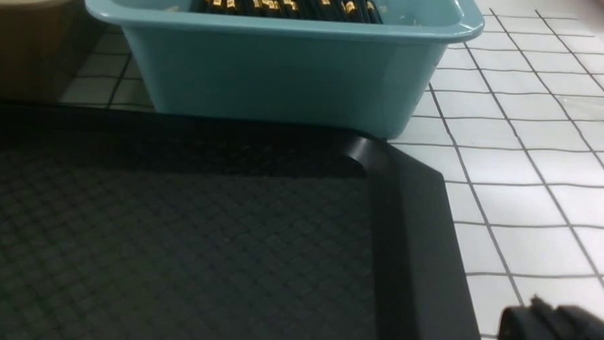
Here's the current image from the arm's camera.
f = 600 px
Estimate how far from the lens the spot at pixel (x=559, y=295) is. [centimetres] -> 31.4
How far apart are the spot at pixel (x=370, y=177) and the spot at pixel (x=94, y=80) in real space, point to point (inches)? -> 8.8
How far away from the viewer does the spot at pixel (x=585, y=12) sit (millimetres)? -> 638
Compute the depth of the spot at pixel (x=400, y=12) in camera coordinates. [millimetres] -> 527
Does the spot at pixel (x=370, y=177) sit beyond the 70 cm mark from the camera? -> nope
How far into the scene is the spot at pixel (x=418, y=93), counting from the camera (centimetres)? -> 39.7
